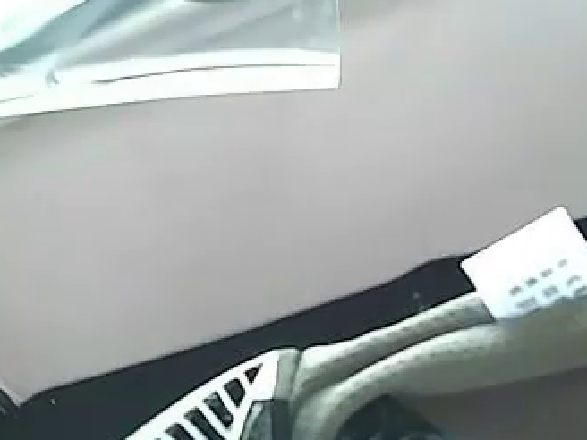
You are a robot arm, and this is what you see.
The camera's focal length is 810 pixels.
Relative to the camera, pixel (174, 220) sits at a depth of 0.871 m.
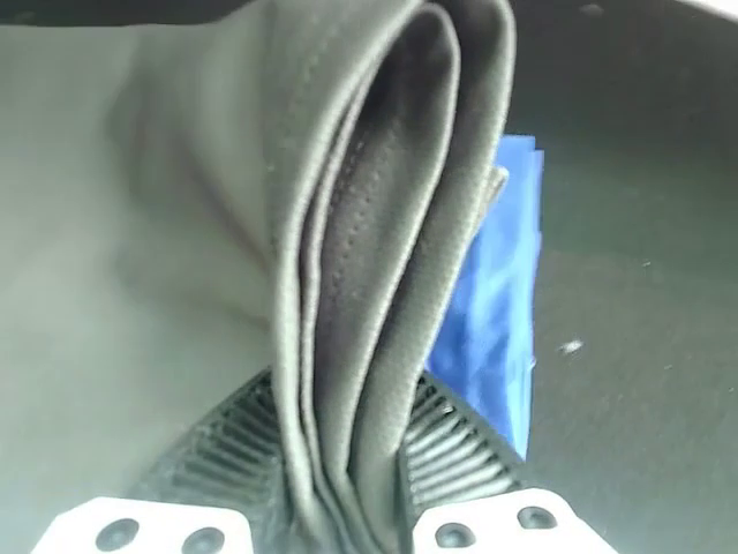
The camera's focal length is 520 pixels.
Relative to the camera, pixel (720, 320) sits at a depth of 0.284 m.
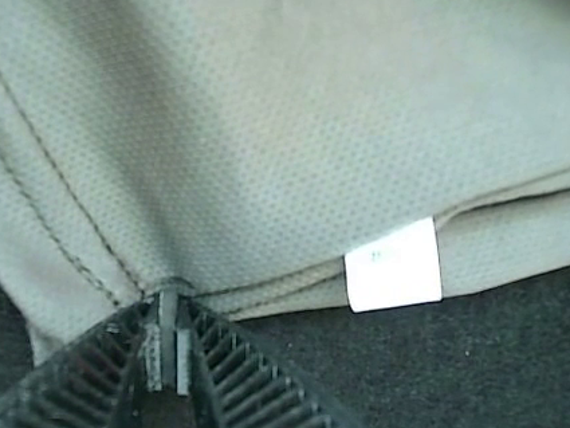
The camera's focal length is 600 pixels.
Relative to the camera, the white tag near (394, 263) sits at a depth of 0.159 m.
